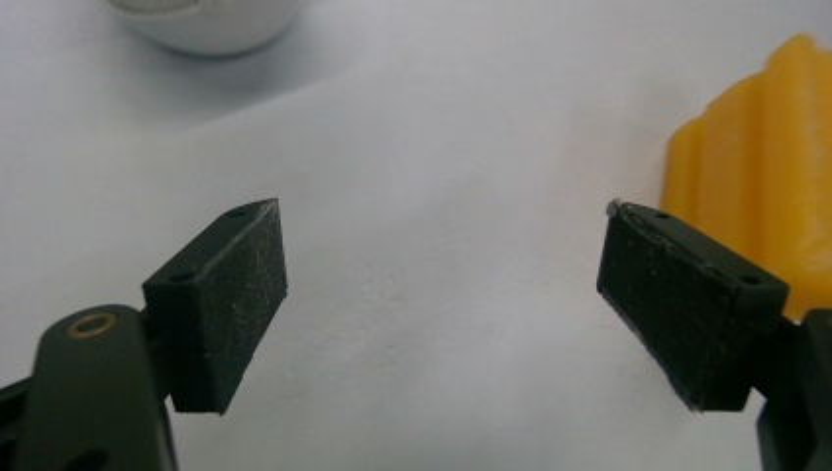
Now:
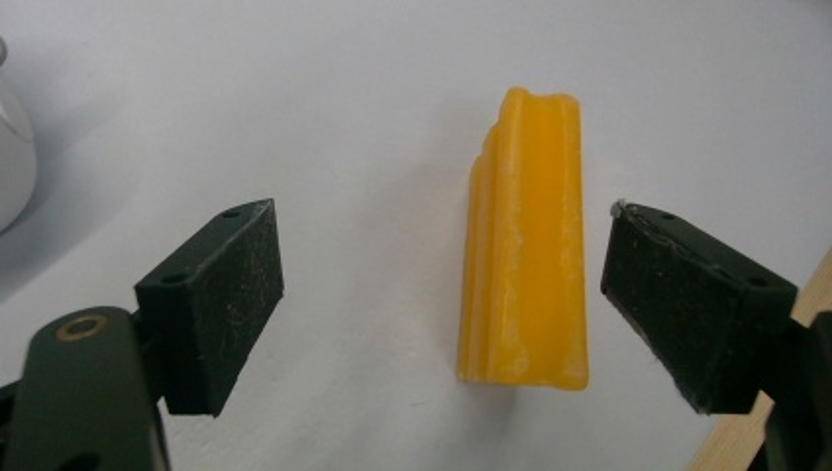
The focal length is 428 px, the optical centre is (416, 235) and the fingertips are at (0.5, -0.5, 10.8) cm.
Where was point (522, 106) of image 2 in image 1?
[809, 50]
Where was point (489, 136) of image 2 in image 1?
[735, 89]
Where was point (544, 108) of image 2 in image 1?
[826, 59]
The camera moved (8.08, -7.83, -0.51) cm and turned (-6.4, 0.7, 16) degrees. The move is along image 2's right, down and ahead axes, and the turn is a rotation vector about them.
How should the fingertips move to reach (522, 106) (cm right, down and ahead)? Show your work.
In image 1: (809, 50)
Lens distortion: small
With the camera's turn undone = (809, 50) rotated by (6.4, -0.7, -16) degrees = (751, -117)
Shift in x = 751 − 522 = 229 px
Pixels from centre = 751 − 416 = 335 px
Depth = (focal length × move right − pixels from centre × move ahead) / shift = (428 × 8.08 − 335 × (-0.51)) / 229 = (3458.24 − (-170.85)) / 229 = 3629.09 / 229 = 15.8 cm
Right of the camera = (x − centre x) × depth / focal length = (522 − 416) × 15.8 / 428 = 3.9 cm
Down from the camera = (y − centre y) × depth / focal length = (106 − 235) × 15.8 / 428 = -4.8 cm
From the fingertips = (right, down, depth) − fingertips = (3.9, -4.8, 15.8) − (0.5, -0.5, 10.8) = (3.4, -4.3, 5.0) cm
If I closed now, would that point be between the fingertips? no
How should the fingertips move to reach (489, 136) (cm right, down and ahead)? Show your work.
In image 1: (735, 89)
Lens distortion: small
With the camera's turn undone = (735, 89) rotated by (6.4, -0.7, -16) degrees = (683, -52)
Shift in x = 683 − 489 = 194 px
Pixels from centre = 683 − 416 = 267 px
Depth = (focal length × move right − pixels from centre × move ahead) / shift = (428 × 8.08 − 267 × (-0.51)) / 194 = (3458.24 − (-136.17)) / 194 = 3594.41 / 194 = 18.5 cm
Right of the camera = (x − centre x) × depth / focal length = (489 − 416) × 18.5 / 428 = 3.2 cm
Down from the camera = (y − centre y) × depth / focal length = (136 − 235) × 18.5 / 428 = -4.3 cm
From the fingertips = (right, down, depth) − fingertips = (3.2, -4.3, 18.5) − (0.5, -0.5, 10.8) = (2.7, -3.8, 7.7) cm
If I closed now, would that point be between the fingertips? no
